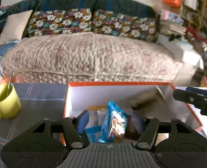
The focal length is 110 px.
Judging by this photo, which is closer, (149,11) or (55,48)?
(55,48)

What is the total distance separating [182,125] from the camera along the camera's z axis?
0.236 feet

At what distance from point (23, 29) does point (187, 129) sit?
141.5cm

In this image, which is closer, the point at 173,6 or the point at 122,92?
the point at 122,92

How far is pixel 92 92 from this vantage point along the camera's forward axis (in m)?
0.27

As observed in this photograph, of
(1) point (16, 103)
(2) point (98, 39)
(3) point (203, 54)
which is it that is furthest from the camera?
(3) point (203, 54)

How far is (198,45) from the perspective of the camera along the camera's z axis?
3.288ft

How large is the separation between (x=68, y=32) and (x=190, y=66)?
1250 mm

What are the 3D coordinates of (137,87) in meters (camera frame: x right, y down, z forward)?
(0.086, 0.009, 0.281)

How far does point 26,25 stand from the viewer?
0.91 m

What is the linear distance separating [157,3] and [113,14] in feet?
2.88

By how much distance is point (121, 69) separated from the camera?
29.68 inches

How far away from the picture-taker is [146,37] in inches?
43.90

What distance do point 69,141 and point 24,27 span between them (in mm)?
1368

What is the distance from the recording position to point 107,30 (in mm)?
1058

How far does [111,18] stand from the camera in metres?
1.08

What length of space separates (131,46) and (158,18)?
0.83m

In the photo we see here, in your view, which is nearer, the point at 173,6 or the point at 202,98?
the point at 202,98

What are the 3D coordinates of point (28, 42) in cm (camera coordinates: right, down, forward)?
(-64.0, -34.6, 74.5)

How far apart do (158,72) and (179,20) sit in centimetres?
101.7

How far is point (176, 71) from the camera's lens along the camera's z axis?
2.802 ft

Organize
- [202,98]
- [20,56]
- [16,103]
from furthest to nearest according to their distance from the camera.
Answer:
[20,56]
[16,103]
[202,98]

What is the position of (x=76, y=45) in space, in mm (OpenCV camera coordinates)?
(-188, -261, 733)
